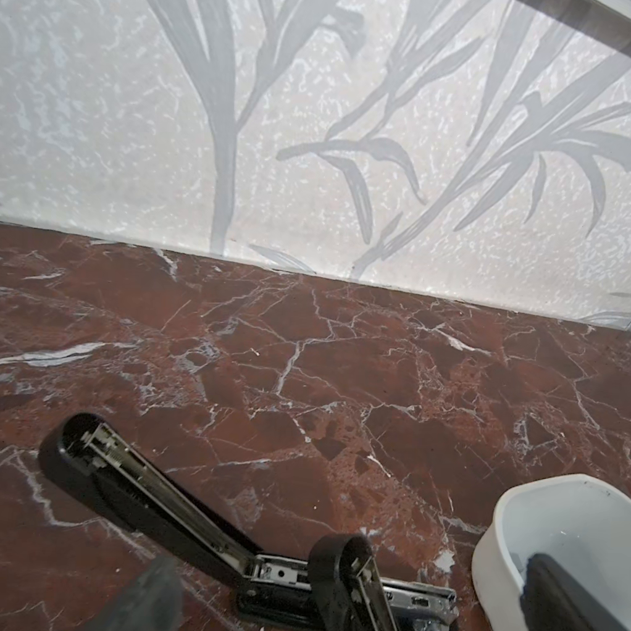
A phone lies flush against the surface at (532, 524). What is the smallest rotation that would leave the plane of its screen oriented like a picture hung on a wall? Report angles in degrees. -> 21
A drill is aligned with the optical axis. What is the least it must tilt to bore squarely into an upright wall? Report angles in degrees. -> 36
